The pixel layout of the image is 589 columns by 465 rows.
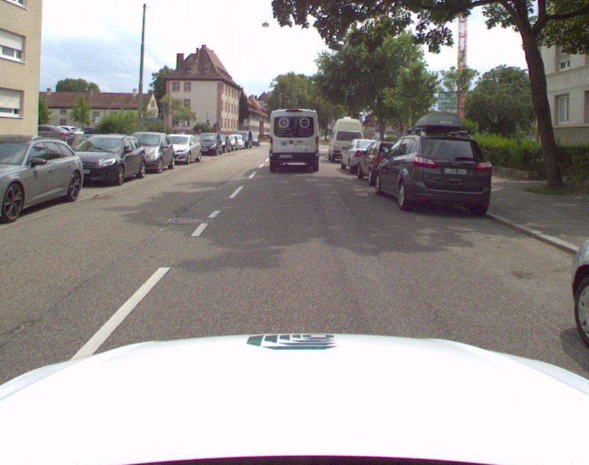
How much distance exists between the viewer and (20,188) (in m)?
9.66

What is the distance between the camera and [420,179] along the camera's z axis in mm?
10737

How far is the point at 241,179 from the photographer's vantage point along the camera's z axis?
17911mm

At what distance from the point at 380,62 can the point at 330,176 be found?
24237 mm

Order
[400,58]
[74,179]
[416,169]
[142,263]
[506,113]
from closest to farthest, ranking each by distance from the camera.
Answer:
1. [142,263]
2. [416,169]
3. [74,179]
4. [400,58]
5. [506,113]

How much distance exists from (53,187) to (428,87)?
84.7ft

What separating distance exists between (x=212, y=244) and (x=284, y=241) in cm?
100

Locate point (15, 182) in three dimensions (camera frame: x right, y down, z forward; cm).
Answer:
(-505, -90, 957)

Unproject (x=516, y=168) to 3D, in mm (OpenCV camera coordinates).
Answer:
(8125, -2382, 19708)

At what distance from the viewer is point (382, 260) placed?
6.60m

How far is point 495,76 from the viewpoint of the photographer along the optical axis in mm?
62891

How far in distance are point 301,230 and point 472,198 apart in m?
4.16

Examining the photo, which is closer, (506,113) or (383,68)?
(383,68)

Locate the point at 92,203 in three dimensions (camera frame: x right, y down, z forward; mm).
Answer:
(-4570, -683, 12084)

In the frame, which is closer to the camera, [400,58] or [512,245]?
[512,245]

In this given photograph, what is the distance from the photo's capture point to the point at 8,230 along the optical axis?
8.64 m

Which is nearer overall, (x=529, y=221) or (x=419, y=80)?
(x=529, y=221)

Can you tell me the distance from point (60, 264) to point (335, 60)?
3814cm

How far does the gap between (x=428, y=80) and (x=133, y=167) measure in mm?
20761

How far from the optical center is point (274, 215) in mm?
10021

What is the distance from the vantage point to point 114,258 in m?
6.72

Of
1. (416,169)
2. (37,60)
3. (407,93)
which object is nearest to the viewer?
(416,169)

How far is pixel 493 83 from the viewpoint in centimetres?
5407
